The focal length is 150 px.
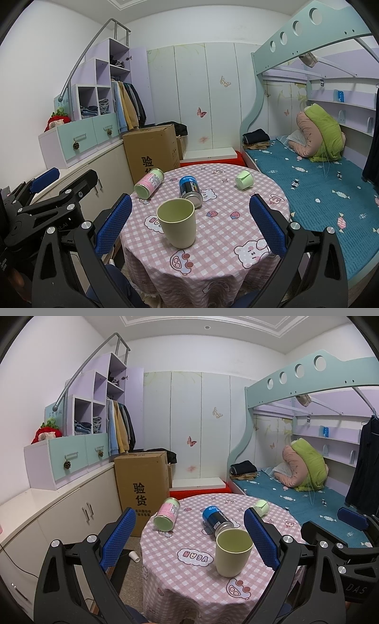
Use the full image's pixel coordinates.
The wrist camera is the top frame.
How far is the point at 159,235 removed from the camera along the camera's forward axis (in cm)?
33.9

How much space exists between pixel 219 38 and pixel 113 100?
1.566 meters

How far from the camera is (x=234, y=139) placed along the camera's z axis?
1915 mm

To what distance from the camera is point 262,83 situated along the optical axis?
5.236ft

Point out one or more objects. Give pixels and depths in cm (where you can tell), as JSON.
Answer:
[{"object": "cardboard box", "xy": [151, 152], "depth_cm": 128.2}, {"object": "bed", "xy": [320, 189]}, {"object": "small green paper cup", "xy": [244, 180], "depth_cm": 46.5}, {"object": "blue can", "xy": [190, 191], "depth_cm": 41.6}, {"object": "pink can", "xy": [149, 185], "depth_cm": 50.1}]

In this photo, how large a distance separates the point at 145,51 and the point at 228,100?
4.233ft

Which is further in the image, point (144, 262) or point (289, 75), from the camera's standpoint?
point (289, 75)

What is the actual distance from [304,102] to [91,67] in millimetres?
2707

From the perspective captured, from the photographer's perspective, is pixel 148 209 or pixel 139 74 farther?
pixel 139 74

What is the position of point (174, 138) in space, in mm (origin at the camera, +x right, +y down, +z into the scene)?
(-152, -158, 1490)

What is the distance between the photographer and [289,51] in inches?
28.22

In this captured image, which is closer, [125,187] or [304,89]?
[125,187]

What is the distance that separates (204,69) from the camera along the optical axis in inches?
64.72

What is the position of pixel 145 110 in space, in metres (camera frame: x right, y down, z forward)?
(-0.577, -0.579, 1.802)

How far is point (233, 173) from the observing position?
24.16 inches

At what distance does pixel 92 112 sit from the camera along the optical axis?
1.002 metres

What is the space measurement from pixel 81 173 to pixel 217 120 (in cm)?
163.1

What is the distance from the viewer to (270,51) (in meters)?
1.003
